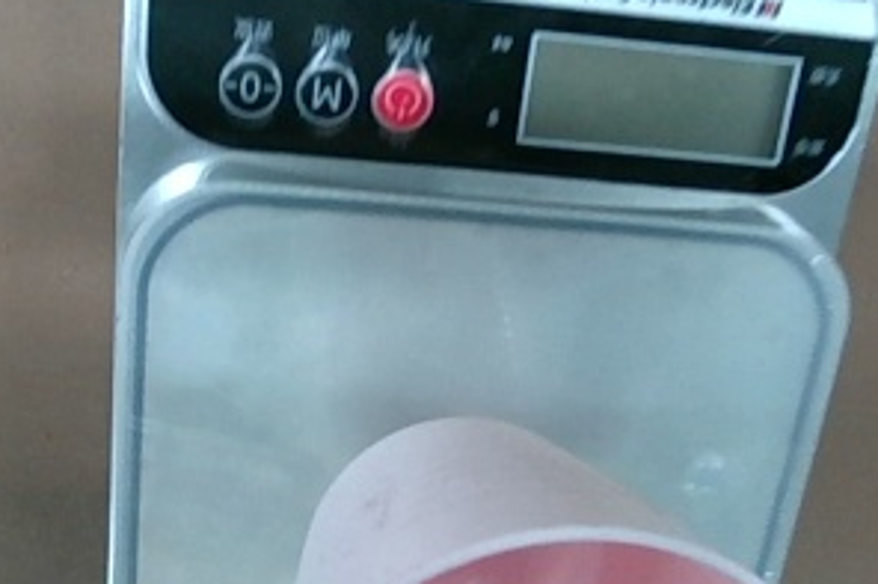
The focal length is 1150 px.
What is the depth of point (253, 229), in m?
0.215
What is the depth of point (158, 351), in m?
0.221
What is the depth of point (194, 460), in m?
0.230
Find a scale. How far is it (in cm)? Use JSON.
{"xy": [473, 152], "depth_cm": 22.4}
